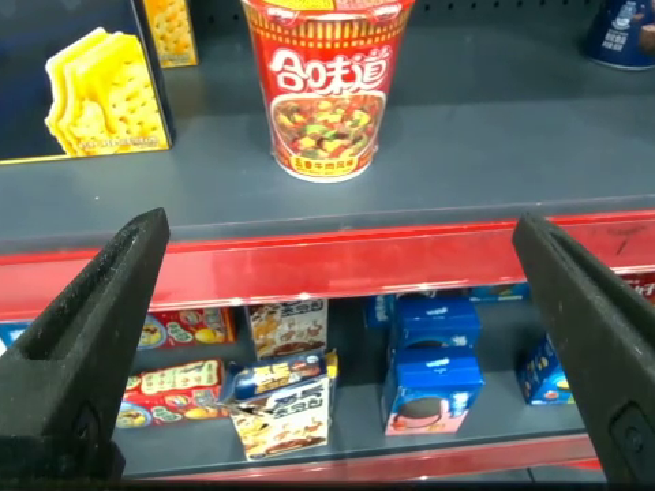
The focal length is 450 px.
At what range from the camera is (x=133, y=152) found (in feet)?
1.000

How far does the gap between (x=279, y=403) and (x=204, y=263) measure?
0.869 ft

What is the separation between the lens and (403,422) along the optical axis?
0.563m

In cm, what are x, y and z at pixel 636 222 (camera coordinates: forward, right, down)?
(28.5, 18.7, -1.3)

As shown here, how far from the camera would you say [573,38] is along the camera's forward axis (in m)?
0.466

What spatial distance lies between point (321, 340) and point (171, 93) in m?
0.393

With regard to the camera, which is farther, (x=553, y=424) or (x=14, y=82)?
(x=553, y=424)

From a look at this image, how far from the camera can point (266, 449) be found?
0.539 metres

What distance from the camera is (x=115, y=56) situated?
25.9 cm

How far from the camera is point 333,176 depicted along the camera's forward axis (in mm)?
285

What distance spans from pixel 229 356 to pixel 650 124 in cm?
54.3

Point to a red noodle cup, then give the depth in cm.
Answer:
(330, 89), 23.6 cm

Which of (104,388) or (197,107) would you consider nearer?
(104,388)

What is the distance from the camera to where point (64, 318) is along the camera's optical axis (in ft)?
0.278

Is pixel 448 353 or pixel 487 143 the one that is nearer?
pixel 487 143

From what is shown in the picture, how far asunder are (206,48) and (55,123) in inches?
7.54

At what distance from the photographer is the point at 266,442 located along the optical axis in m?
0.527

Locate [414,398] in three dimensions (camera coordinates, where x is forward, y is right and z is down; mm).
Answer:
(517, 99, 174)
